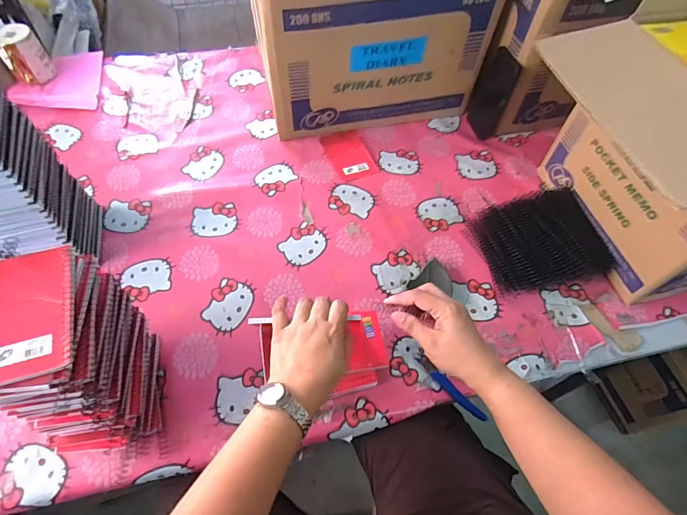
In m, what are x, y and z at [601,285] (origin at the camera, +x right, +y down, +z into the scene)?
(0.425, 0.046, 0.651)

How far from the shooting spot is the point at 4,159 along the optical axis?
1.525 ft

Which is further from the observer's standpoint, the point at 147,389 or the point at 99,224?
the point at 99,224

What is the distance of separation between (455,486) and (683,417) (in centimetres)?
80.1

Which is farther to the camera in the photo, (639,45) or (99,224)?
(99,224)

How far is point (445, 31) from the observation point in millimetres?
676

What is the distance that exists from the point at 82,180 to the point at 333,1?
0.547m

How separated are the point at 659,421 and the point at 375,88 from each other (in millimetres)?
1062

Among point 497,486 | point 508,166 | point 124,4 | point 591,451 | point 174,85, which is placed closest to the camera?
point 591,451

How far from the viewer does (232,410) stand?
53.7 centimetres

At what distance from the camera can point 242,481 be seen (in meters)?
0.333

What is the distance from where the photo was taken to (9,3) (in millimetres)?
810

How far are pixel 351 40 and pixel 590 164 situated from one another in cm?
44.1

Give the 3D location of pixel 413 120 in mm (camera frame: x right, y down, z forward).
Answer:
(148, -290, 843)

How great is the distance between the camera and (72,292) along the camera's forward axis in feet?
1.275

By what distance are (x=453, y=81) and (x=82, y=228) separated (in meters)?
0.708

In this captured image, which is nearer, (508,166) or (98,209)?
(98,209)

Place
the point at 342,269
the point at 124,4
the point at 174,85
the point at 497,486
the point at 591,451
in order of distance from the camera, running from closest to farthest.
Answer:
the point at 591,451, the point at 497,486, the point at 342,269, the point at 174,85, the point at 124,4

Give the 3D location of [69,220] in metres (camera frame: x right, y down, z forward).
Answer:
(-0.409, -0.055, 0.591)

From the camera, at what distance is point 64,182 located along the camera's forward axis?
60.5 centimetres

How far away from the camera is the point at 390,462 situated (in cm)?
55.6

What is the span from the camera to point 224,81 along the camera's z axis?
90.2cm

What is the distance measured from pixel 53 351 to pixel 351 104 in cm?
62.5
